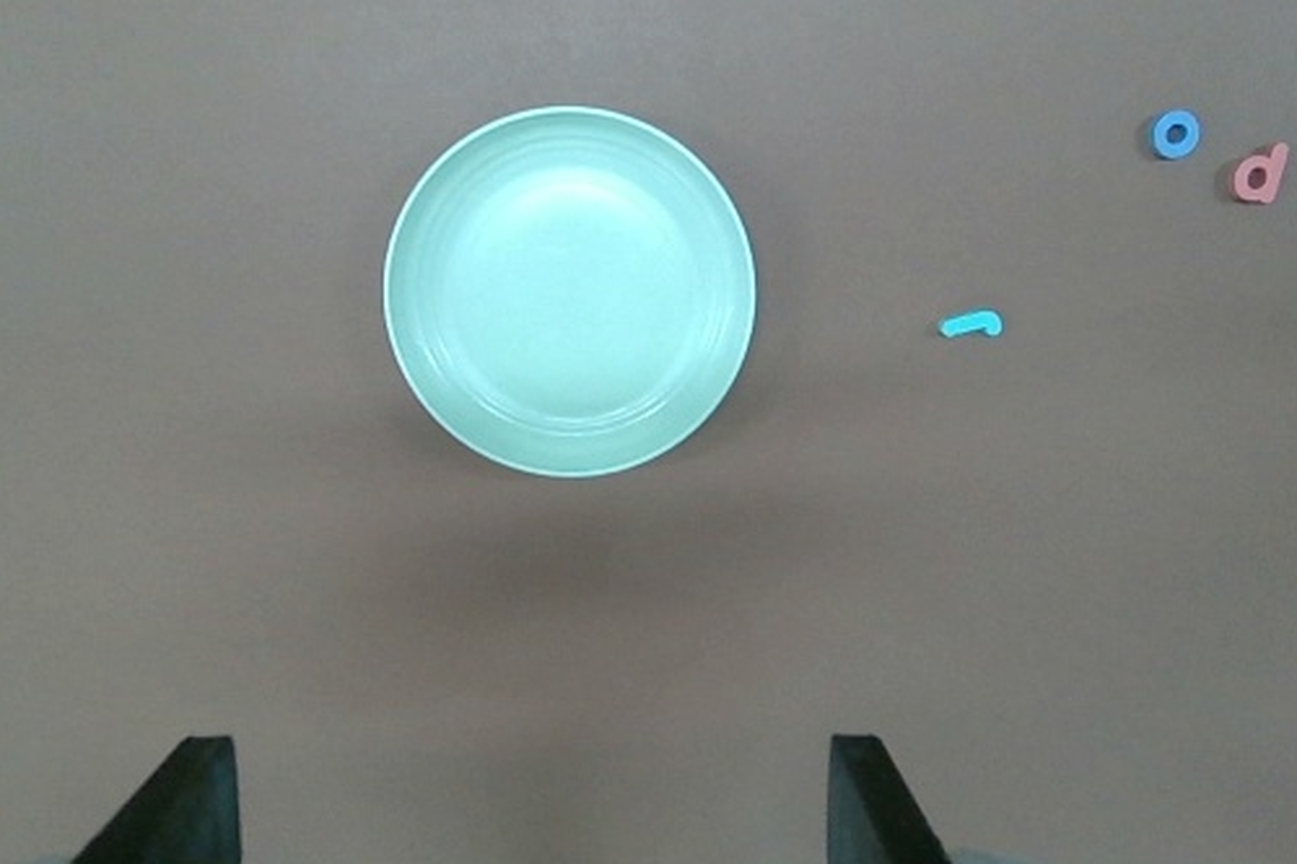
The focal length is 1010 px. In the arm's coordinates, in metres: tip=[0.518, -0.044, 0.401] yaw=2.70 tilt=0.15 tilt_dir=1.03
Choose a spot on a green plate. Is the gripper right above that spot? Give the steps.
Green plate: at (571, 297)
Spot straight below the gripper: (591, 321)
Error right in the image: about -0.011 m
Error up in the image: about 0.014 m
Image right, in the arm's axes = (cos(yaw), sin(yaw)) = (cos(2.70), sin(2.70)) = (-0.904, 0.427)
Image up, in the arm's axes = (-sin(yaw), cos(yaw)) = (-0.427, -0.904)
Move = error right * image right + error up * image up = -0.011 * (-0.904, 0.427) + 0.014 * (-0.427, -0.904) = (0.004, -0.017) m
Goal = tip + move = (0.518, -0.044) + (0.004, -0.017) = (0.522, -0.061) m
Distance to move = sqrt(0.004^2 + (-0.017)^2) = 0.017 m
Lined up (within 0.02 m)? 0.017 < 0.02, so yes
